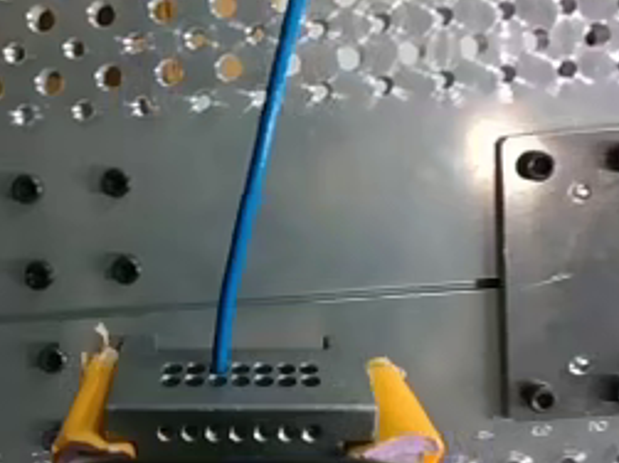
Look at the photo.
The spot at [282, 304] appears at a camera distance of 10.3 inches.
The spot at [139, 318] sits 10.1 inches from the camera.
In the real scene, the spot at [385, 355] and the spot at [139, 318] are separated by 3.5 inches, point to point.
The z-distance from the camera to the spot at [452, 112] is 10.1 inches.
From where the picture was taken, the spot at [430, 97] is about 10.1 inches away.
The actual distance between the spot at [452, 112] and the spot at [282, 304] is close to 3.4 inches.
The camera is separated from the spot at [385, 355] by 10.5 inches.
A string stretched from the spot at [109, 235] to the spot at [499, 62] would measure 5.6 inches.
